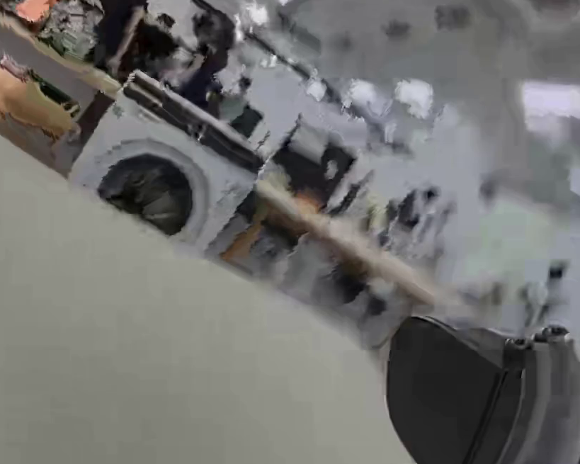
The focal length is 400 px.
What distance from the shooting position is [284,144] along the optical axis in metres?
3.588

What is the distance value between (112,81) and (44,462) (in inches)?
62.32

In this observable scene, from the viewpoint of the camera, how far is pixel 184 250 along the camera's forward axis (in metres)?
0.941

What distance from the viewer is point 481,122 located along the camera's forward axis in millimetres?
6556

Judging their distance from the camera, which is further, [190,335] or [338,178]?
[338,178]

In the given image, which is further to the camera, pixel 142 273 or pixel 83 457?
pixel 142 273

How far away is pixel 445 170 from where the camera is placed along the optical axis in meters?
6.640

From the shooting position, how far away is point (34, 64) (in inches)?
47.02

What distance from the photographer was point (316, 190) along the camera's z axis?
3.684 metres

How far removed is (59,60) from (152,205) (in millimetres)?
657

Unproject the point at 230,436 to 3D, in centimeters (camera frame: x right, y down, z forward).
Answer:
(-5.6, 26.1, 47.8)

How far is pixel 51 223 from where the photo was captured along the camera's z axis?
0.596 meters

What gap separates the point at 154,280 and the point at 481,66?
296.76 inches

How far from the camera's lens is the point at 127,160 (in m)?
1.302

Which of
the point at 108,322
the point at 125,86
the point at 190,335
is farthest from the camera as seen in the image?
the point at 125,86

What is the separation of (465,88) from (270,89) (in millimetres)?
3819

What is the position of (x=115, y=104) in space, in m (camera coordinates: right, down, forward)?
(-0.577, -0.419, 1.205)

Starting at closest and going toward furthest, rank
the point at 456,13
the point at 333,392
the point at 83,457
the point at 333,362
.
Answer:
the point at 83,457, the point at 333,392, the point at 333,362, the point at 456,13

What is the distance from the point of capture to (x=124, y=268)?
26.13 inches

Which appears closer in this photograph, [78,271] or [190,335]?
[78,271]

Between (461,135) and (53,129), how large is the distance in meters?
6.573

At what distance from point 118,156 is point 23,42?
57.3cm

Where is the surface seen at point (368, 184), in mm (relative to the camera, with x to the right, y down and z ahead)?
(1372, -762, 6996)
